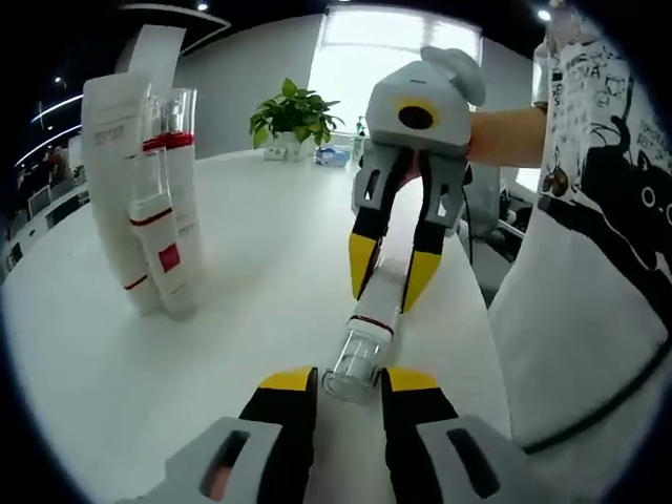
Between point (265, 210) and point (184, 311), the nearer to the camera turns out to be point (184, 311).
In the real scene, point (184, 311) and point (381, 314) are separated by 154mm, point to point.
Between point (309, 280) and point (381, 314), the greater distance from the camera belongs to point (309, 280).
Seen from the camera, point (505, 369) lies at a depth of 130mm.
Point (308, 336) and point (363, 224) differ in depth, and the closer of them is point (308, 336).
